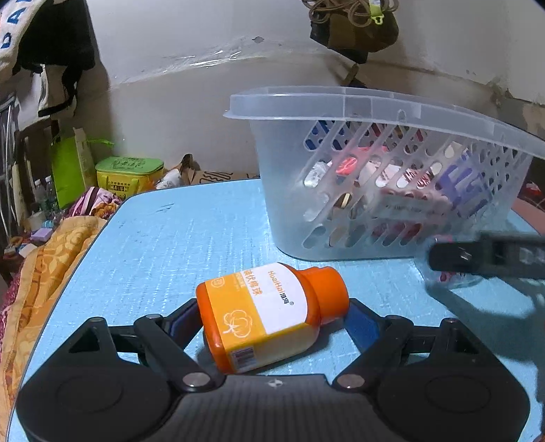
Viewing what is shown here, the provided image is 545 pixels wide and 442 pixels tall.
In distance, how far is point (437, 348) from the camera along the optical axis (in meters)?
0.07

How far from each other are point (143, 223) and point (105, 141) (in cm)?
84.1

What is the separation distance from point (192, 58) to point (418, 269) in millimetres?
973

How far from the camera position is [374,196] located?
16.8cm

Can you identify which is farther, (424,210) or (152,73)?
(152,73)

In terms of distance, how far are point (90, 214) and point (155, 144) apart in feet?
1.28

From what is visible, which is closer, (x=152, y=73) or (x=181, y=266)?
(x=181, y=266)

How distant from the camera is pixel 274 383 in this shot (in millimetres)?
56

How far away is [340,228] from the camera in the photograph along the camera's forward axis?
0.19 metres

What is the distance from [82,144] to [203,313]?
104.5 cm

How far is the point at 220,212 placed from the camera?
289mm

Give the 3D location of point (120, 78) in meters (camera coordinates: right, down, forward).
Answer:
(-0.600, -0.583, 0.796)

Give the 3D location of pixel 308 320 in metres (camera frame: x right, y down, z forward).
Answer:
(0.017, 0.046, 0.114)

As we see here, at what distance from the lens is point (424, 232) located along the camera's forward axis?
185 mm

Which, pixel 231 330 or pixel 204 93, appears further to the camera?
pixel 204 93

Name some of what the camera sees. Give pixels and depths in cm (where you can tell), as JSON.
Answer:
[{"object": "basket", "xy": [343, 100], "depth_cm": 12.5}, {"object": "blue table", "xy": [189, 240], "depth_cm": 24.6}, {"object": "orange patterned blanket", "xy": [38, 275]}, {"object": "orange bottle", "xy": [269, 318], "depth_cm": 11.3}]

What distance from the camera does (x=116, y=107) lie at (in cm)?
85.2

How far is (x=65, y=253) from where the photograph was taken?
58.0 centimetres
